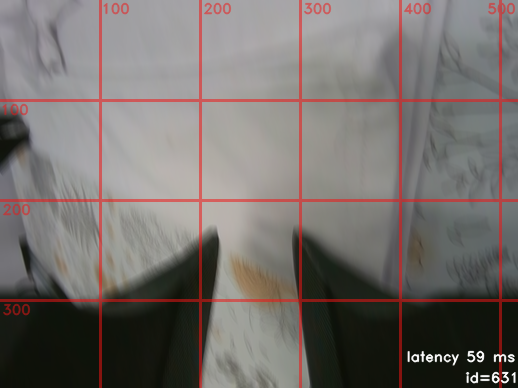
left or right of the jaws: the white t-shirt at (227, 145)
left
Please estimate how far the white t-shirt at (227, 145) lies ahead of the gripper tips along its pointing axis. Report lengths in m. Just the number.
0.05
